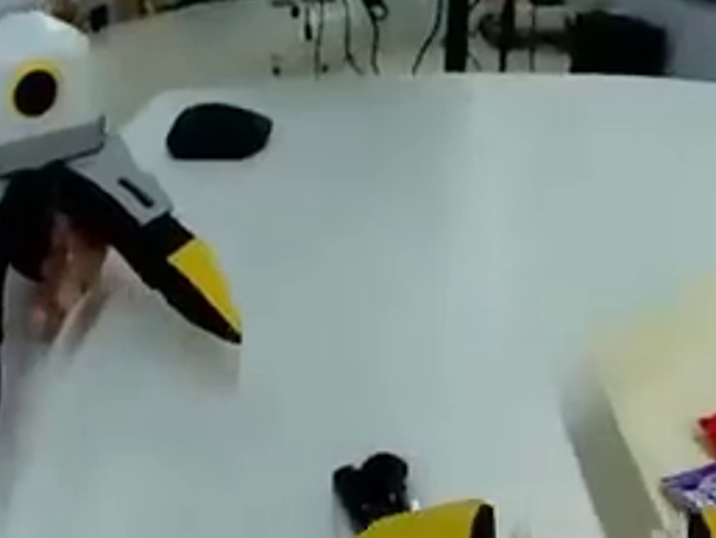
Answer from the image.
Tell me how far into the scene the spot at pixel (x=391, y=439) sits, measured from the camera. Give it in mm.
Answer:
220 mm
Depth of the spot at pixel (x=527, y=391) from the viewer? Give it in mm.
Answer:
233 mm
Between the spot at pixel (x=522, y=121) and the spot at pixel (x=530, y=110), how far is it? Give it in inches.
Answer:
1.6 in
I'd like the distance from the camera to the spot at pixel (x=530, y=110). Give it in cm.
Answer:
54.4 cm
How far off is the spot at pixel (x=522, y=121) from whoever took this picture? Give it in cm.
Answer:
51.4 cm
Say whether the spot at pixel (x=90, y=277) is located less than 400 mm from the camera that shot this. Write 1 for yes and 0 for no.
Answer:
1
